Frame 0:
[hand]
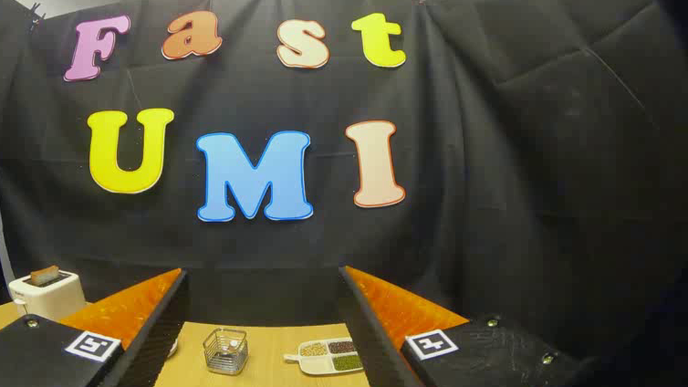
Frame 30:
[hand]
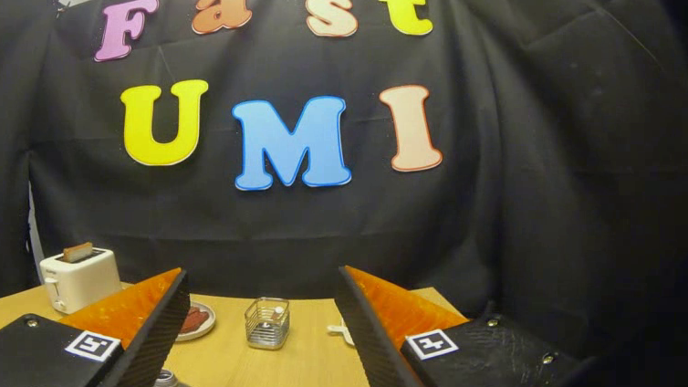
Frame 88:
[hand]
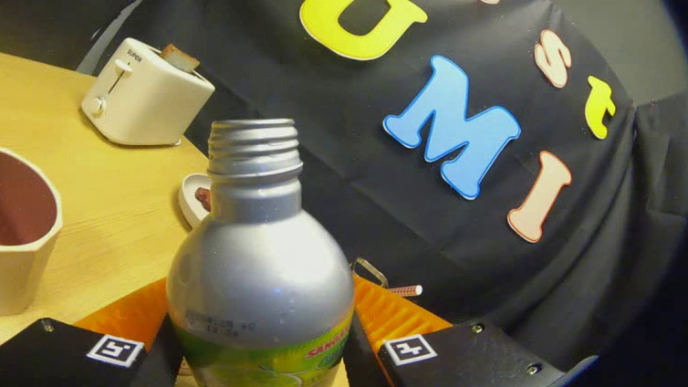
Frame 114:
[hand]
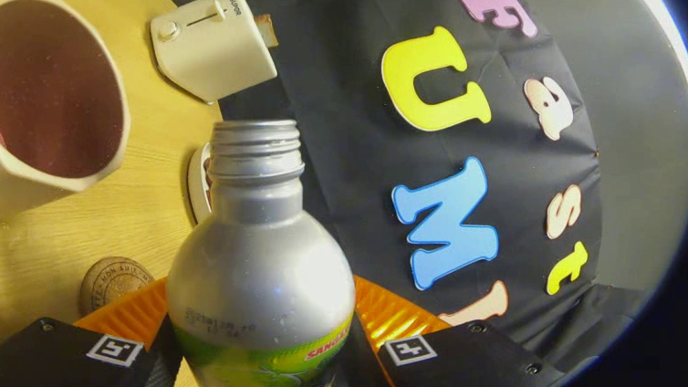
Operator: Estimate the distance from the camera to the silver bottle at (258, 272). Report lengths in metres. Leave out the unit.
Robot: 0.079
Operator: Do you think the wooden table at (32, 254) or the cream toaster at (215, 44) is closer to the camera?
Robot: wooden table
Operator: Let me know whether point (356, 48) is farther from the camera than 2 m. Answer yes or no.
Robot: No
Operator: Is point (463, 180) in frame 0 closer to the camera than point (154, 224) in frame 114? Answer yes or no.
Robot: No
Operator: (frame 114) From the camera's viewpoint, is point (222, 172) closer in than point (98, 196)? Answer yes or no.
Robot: Yes
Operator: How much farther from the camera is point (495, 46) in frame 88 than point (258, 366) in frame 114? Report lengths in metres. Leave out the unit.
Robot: 0.618
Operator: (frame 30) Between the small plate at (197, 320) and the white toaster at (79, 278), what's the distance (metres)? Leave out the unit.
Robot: 0.289
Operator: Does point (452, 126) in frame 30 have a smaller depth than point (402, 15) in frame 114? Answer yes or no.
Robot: No
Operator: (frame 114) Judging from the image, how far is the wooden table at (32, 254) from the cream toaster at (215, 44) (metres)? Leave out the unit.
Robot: 0.345
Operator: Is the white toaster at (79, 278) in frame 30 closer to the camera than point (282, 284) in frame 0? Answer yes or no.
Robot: Yes
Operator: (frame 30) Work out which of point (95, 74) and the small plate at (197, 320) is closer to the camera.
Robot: small plate at (197, 320)
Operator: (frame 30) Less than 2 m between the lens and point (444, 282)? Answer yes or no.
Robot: Yes
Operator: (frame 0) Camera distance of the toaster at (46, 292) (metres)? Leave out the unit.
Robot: 0.389
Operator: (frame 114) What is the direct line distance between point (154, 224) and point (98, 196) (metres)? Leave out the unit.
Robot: 0.069
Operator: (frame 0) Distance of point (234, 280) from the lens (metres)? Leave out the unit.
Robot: 0.808
